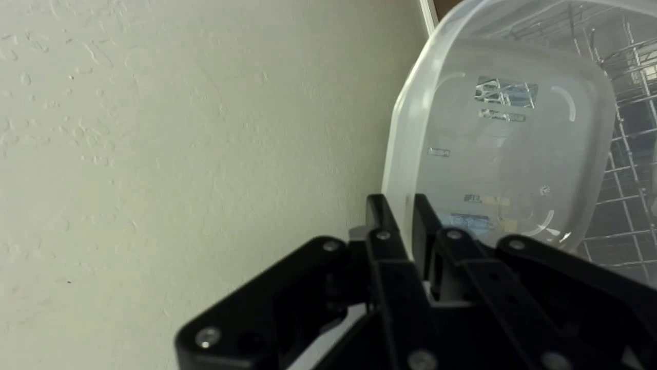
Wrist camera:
<question>Tell me the distance between the spot at pixel 166,95 and the wall seen at 179,154. Roughly is fine. Say it as you would aloud.</question>
<answer>Six centimetres.</answer>
<question>What's the distance from my viewpoint to the wall seen at 179,154? Roughly is fine. Say it as you would aloud.</question>
<answer>Thirty-six centimetres.</answer>
<question>whats closer to the camera the spot at pixel 633,162 or the spot at pixel 153,262</question>
<answer>The spot at pixel 153,262.</answer>
<question>Give me the direct distance from the spot at pixel 153,262 to the spot at pixel 127,189. Roughly is fine. Say it as you would aloud.</question>
<answer>Seven centimetres.</answer>
